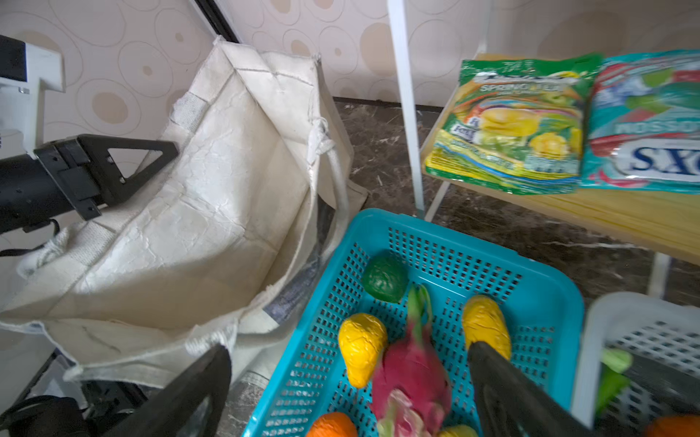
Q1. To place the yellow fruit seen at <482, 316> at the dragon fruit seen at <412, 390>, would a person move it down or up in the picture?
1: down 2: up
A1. 1

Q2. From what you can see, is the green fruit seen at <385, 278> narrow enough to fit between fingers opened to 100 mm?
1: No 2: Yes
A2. 2

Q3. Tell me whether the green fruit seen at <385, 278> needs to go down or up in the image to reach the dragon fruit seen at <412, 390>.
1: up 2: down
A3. 2

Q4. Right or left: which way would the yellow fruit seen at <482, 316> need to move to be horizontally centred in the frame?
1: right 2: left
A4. 2

